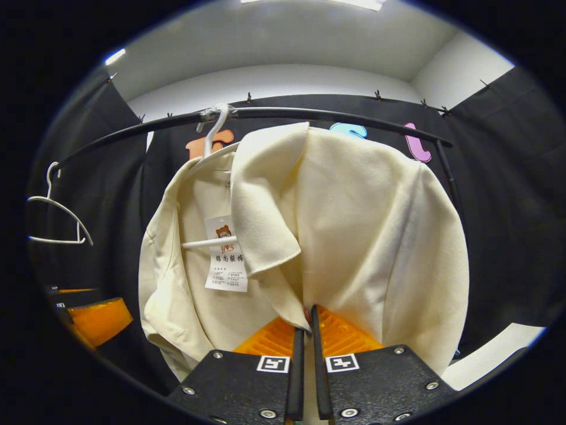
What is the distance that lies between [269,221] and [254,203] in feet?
0.051

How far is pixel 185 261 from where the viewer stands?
0.216 metres

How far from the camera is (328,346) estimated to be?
0.248 feet

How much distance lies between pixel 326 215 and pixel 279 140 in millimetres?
70

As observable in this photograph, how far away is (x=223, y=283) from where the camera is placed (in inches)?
7.72

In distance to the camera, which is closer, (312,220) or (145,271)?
(312,220)

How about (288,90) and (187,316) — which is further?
(288,90)

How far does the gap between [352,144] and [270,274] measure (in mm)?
114

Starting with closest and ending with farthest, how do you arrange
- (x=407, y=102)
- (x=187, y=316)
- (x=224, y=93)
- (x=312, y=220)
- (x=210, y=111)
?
1. (x=312, y=220)
2. (x=187, y=316)
3. (x=210, y=111)
4. (x=407, y=102)
5. (x=224, y=93)

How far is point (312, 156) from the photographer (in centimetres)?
13.0

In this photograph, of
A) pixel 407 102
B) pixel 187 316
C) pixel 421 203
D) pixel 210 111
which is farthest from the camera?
pixel 407 102

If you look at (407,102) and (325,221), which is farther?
(407,102)

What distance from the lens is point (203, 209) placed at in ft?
0.733

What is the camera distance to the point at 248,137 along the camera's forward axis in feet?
0.480

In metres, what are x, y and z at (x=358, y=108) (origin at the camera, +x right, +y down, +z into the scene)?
(0.457, -0.755, 0.963)

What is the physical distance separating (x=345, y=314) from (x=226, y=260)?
0.145 metres

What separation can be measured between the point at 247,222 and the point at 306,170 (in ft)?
0.192

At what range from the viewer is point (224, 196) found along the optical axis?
220 mm

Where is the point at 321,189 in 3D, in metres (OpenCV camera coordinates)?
(0.026, -0.018, 0.128)

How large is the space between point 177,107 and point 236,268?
5.877 feet

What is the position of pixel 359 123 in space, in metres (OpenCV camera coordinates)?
(0.123, -0.168, 0.261)

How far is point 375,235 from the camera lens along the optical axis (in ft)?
0.363

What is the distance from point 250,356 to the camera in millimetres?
62
